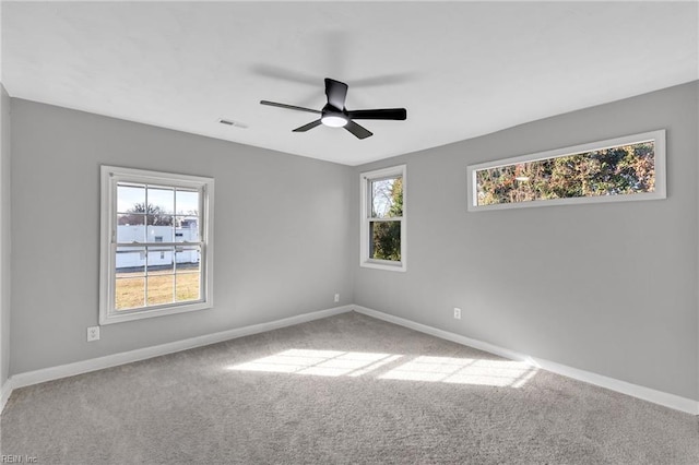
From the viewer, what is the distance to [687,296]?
2.37 metres

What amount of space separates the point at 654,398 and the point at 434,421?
1.83 metres

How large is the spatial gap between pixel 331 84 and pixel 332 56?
217 mm

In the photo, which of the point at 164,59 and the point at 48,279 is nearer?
the point at 164,59

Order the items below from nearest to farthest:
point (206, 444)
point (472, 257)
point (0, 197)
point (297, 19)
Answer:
point (297, 19), point (206, 444), point (0, 197), point (472, 257)

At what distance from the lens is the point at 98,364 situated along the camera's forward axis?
302 centimetres

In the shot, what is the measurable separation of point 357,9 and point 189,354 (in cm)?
354

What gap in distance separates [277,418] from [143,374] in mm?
1534

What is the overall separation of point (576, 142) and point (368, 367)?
2.92 metres

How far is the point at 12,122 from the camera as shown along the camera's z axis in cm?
265

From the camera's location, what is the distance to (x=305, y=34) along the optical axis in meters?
1.81

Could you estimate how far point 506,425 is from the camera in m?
2.20

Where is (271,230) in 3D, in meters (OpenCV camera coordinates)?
(-1.07, -0.02, 4.30)

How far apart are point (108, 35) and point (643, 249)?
13.4ft

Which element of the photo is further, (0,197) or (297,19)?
(0,197)

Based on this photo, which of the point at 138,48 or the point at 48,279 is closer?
the point at 138,48

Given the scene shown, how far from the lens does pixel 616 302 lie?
2691 mm

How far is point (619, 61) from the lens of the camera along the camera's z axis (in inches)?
82.1

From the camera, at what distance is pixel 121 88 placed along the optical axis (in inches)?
98.7

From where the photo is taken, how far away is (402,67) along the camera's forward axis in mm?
2172

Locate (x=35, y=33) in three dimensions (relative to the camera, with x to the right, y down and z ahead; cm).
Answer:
(-181, -115, 181)

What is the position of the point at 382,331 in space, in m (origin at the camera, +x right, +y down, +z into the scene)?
(0.45, 1.33, 4.21)

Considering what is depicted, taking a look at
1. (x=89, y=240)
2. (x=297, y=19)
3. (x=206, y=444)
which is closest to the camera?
(x=297, y=19)
